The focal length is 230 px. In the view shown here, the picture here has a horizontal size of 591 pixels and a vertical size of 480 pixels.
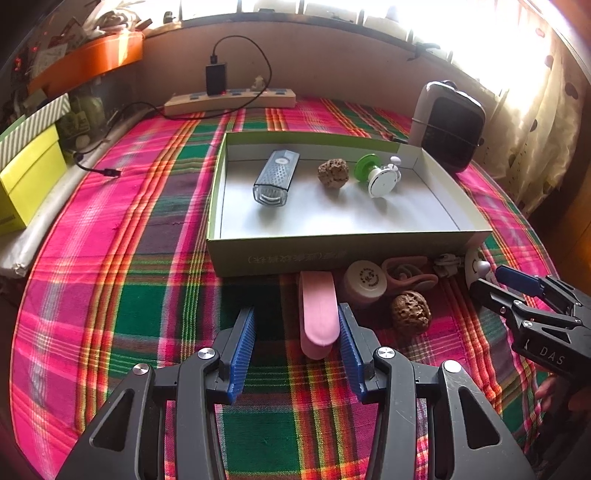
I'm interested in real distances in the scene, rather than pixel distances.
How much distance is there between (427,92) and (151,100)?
569mm

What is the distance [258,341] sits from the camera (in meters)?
0.118

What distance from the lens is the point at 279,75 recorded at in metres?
0.404

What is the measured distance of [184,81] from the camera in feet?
1.198

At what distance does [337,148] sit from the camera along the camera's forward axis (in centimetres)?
22.9

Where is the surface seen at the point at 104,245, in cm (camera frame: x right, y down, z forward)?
(-15.9, -0.5, 14.1)

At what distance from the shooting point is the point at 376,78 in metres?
0.413

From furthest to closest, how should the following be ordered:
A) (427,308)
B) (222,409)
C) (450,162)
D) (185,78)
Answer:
(185,78)
(450,162)
(427,308)
(222,409)

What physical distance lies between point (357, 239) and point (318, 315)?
0.158 feet

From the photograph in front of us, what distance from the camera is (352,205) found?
0.195 m

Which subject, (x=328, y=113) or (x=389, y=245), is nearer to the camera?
(x=389, y=245)

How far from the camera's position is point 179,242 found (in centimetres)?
15.3

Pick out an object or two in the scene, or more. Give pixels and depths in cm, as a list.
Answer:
- shallow green box (343, 252): 13.2 cm
- grey bike light (274, 177): 17.0 cm
- white round tin (364, 279): 12.8 cm
- green spool (366, 166): 20.3 cm
- white disc (383, 181): 19.1 cm
- black charger (216, 79): 31.3 cm

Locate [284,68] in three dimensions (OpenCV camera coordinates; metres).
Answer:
(-0.022, -0.410, 0.392)

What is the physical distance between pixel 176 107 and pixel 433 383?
1.600 feet

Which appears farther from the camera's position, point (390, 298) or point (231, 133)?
point (231, 133)

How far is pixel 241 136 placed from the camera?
20.1 centimetres

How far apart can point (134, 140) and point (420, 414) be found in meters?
0.456
